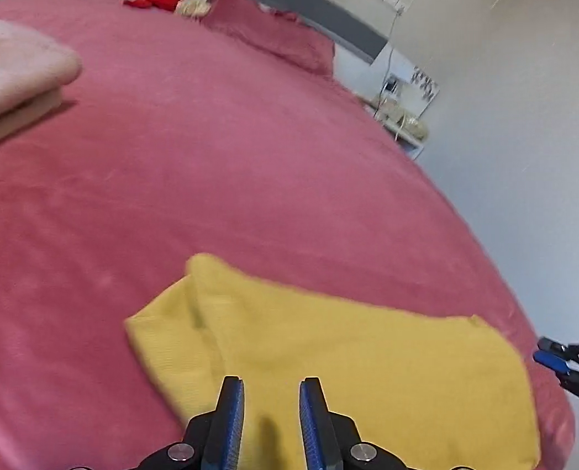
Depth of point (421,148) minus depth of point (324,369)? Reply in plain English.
Point (421,148) is 74.5 in farther back.
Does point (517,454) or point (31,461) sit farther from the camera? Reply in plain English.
Point (517,454) is further.
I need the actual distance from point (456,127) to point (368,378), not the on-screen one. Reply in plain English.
About 80.8 in.
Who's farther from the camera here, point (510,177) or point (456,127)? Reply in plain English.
The farther one is point (456,127).
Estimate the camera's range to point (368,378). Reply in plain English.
8.7 in from the camera.
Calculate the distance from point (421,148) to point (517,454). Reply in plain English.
Estimated: 83.3 in.
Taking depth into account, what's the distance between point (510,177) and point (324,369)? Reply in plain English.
It's about 68.9 in.
